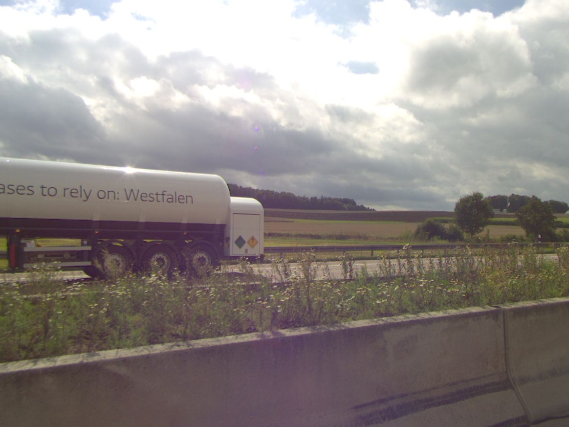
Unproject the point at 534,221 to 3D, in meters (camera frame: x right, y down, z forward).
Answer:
(36.45, 1.18, 71.86)

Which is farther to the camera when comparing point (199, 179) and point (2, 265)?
point (199, 179)

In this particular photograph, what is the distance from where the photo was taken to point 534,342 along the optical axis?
4.05 m

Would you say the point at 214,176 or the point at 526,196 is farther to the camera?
the point at 526,196

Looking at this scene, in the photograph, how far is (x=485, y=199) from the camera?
235ft

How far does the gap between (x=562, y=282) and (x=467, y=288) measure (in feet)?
3.61

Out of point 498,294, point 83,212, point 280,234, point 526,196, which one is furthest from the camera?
point 526,196

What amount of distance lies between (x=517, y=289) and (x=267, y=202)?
12384 millimetres

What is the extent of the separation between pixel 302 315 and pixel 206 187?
12.5 metres

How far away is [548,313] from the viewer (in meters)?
4.19

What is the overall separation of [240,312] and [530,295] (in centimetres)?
283

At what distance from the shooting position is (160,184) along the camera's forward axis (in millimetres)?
14373

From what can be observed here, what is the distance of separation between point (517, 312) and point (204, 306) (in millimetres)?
2556

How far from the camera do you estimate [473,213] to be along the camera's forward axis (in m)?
72.9

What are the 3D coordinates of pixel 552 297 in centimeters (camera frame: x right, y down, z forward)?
(237, 72, 435)

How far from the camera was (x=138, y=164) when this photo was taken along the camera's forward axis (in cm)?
1455

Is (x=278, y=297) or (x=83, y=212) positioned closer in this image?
(x=278, y=297)

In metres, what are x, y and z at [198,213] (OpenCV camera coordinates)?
(-2.73, 0.01, 15.03)

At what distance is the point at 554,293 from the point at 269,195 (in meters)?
12.8

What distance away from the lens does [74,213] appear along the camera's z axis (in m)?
13.1

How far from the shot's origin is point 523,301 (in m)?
4.05

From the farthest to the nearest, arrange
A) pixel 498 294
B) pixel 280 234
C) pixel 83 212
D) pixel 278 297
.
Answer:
pixel 280 234 > pixel 83 212 > pixel 498 294 > pixel 278 297

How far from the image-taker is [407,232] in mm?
76536
